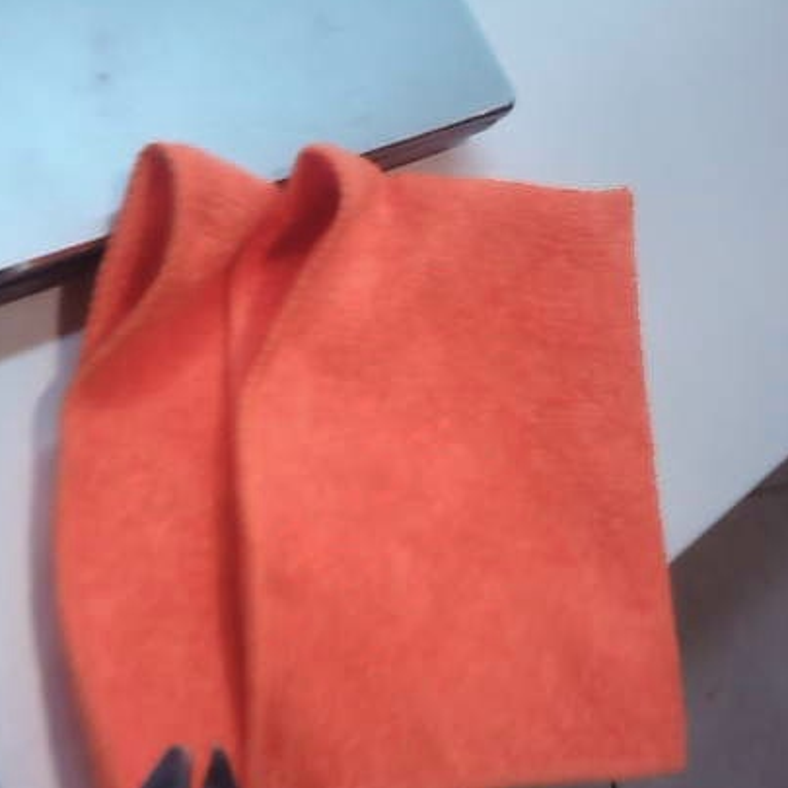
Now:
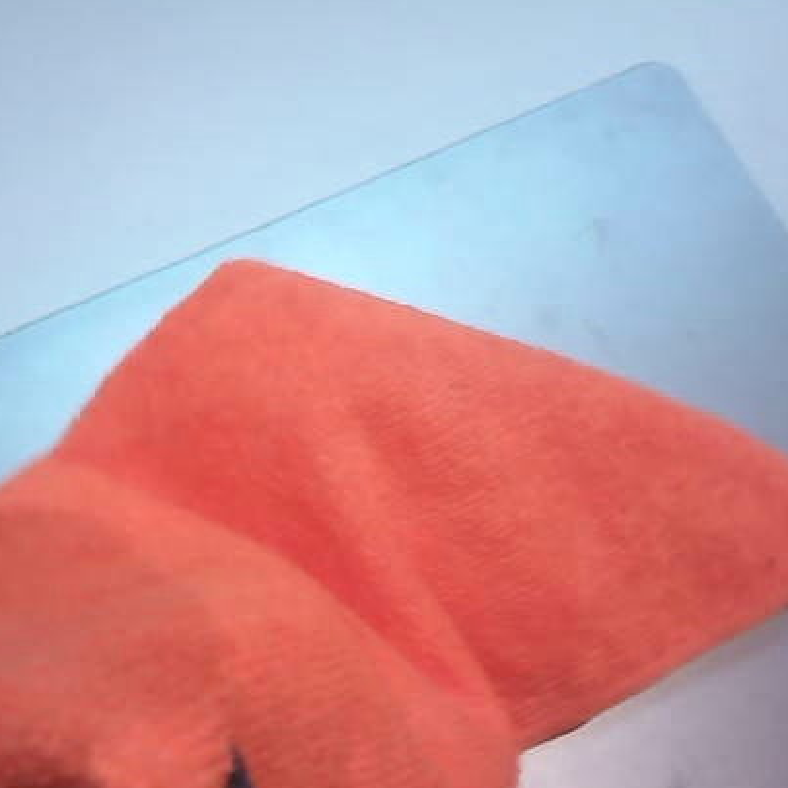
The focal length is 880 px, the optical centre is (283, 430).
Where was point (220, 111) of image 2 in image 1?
out of view
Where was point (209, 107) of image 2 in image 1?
out of view
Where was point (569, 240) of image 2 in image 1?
out of view
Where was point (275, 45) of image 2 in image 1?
out of view
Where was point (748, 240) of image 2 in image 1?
out of view
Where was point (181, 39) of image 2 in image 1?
out of view
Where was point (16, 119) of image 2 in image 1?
out of view
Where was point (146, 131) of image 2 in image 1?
out of view
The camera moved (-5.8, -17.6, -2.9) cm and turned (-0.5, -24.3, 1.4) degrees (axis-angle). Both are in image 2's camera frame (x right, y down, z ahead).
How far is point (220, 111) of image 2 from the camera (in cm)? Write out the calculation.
Same point in image 1: out of view, so can't triangulate
Depth by eye: about 30.0 cm
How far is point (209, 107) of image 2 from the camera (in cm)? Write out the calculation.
Same point in image 1: out of view, so can't triangulate
Depth by eye: about 30.0 cm
